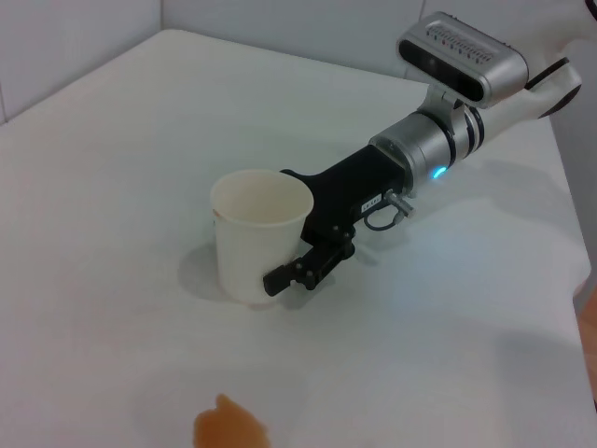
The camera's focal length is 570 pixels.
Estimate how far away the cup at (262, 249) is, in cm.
42.4
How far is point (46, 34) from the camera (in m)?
0.619
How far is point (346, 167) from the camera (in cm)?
44.9
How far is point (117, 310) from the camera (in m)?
0.397
